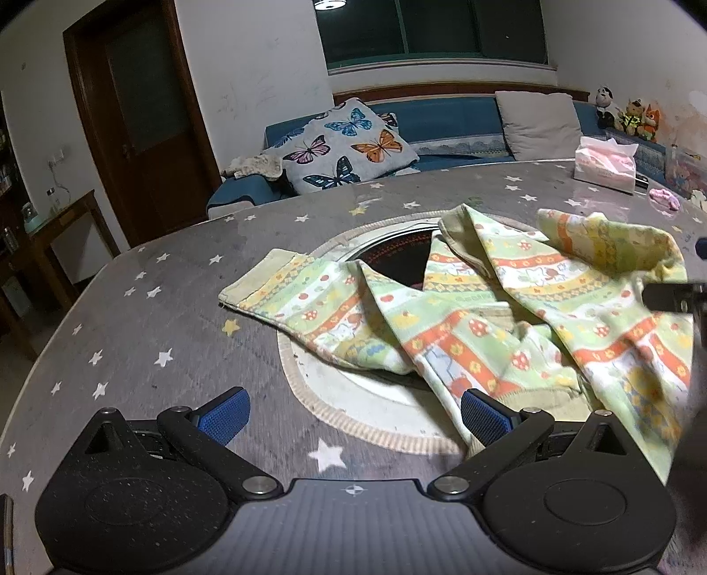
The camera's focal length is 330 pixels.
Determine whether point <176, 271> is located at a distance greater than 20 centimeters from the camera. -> yes
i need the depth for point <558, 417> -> Maybe 14.1 centimeters.
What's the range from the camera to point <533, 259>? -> Its depth is about 27.1 centimeters.
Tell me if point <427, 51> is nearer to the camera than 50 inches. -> no
